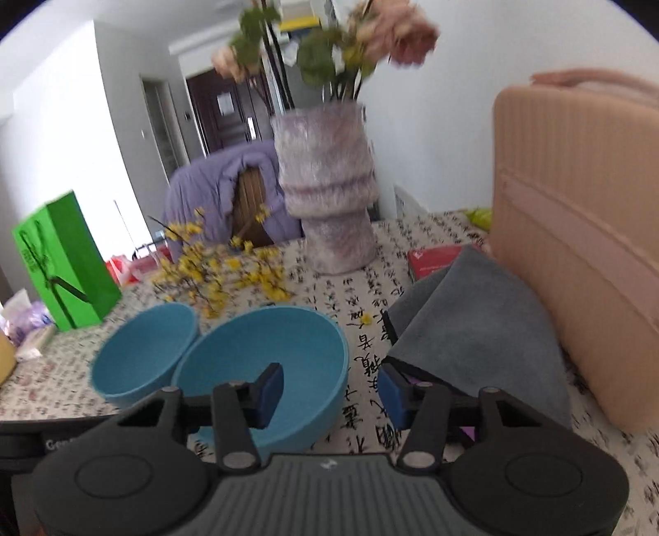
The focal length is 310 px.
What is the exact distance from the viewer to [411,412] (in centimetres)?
8.7

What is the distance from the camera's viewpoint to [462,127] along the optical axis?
592 mm

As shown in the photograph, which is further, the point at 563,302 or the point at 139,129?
the point at 139,129

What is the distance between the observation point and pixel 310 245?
440mm

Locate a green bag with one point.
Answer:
(66, 264)

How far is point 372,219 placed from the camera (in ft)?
6.331

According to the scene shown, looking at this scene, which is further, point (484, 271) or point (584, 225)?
point (484, 271)

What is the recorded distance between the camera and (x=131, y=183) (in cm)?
218.7

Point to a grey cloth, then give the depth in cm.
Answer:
(477, 330), 22.3 cm

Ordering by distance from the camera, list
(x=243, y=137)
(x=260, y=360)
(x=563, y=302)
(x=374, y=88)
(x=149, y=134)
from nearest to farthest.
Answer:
(x=563, y=302) → (x=260, y=360) → (x=374, y=88) → (x=149, y=134) → (x=243, y=137)

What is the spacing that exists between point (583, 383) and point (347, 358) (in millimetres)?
228

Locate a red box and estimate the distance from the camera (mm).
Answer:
[433, 259], 365 mm

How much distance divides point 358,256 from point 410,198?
0.845 metres

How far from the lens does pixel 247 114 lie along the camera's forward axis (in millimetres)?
3815

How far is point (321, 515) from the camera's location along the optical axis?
0.137 feet

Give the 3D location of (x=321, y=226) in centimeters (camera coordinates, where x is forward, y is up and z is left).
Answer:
(40.8, 9.6, 1.2)

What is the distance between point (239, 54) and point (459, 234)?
1.394 ft

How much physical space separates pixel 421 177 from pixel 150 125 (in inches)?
121.36

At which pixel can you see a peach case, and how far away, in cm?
(577, 247), 18.4 cm

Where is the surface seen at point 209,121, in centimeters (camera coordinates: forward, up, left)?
(377.6, 264.0, 180.7)

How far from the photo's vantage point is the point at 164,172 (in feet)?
9.325
